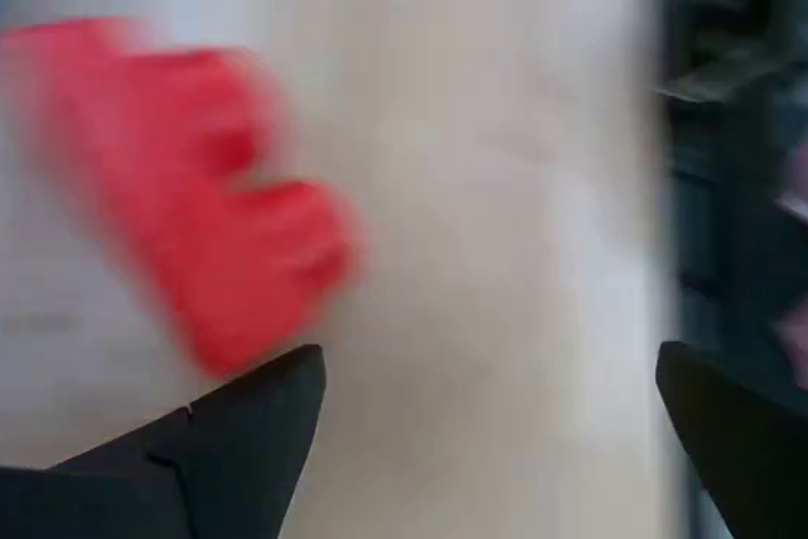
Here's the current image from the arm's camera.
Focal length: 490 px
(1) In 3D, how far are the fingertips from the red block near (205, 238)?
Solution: 6.4 centimeters
